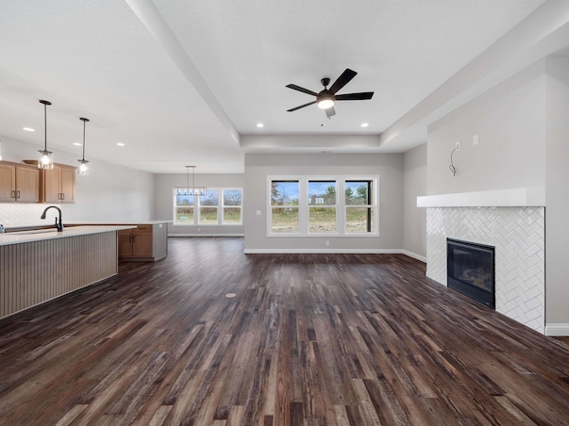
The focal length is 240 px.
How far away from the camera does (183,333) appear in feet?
8.15

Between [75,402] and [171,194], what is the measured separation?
10.2 m

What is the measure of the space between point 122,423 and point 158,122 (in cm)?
416

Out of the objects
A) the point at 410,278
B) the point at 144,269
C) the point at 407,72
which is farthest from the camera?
the point at 144,269

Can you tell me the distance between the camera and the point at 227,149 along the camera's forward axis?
6147mm

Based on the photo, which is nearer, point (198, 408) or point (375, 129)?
point (198, 408)

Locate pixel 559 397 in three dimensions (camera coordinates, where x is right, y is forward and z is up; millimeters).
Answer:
(1814, 1597, -1217)

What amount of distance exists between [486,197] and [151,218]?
11.4 metres

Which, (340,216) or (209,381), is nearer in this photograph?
(209,381)

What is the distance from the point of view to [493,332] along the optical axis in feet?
8.04

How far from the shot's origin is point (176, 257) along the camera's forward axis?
20.9 feet

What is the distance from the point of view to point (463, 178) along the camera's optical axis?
138 inches

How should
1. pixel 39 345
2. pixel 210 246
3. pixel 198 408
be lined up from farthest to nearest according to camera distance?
pixel 210 246, pixel 39 345, pixel 198 408

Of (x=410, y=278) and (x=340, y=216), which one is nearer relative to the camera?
(x=410, y=278)

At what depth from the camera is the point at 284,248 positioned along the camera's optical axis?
6.65 m

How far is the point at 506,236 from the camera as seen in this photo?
9.30ft

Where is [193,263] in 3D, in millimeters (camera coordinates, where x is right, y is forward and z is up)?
(-2077, 5689, -1156)

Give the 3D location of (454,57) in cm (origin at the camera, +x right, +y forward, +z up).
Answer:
(201, 281, 185)

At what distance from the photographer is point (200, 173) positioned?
1073 cm

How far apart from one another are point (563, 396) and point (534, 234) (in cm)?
153

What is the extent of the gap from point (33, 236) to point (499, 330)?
5493 millimetres

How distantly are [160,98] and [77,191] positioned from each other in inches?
221

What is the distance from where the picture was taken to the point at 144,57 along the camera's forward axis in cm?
239
